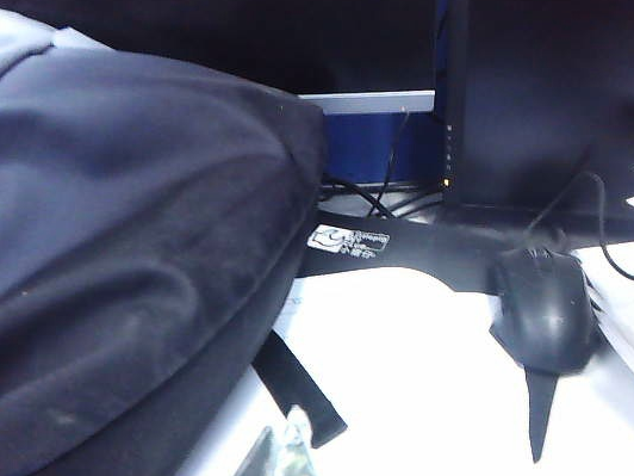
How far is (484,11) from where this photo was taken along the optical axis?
0.420 metres

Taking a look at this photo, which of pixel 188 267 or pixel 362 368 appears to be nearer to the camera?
pixel 188 267

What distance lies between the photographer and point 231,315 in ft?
0.853

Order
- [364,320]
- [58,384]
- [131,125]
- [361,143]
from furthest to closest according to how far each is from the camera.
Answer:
[361,143] → [364,320] → [131,125] → [58,384]

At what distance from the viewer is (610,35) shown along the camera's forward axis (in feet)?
1.350

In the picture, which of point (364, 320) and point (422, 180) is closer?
point (364, 320)

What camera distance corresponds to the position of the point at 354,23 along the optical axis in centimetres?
41.6

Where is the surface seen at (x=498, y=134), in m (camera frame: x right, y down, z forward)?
(0.163, -0.093, 0.479)

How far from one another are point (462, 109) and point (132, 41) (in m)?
0.278

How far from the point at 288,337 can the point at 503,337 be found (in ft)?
0.494

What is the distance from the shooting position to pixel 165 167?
10.93 inches

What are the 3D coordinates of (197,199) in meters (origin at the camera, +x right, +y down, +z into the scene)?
(-0.060, -0.019, 0.272)

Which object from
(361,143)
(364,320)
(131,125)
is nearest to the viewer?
(131,125)

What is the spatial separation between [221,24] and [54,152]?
0.188m

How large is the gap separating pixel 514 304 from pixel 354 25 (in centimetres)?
24.1

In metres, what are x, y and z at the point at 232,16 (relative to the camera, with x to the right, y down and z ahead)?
(-0.063, -0.166, 0.402)

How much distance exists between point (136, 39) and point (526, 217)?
0.387 m

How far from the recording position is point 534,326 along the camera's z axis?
14.14 inches

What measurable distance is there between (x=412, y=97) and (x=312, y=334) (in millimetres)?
214

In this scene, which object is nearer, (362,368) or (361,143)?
(362,368)

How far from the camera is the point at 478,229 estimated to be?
525 millimetres

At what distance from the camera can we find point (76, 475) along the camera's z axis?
197 mm

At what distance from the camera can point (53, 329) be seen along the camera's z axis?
8.59 inches
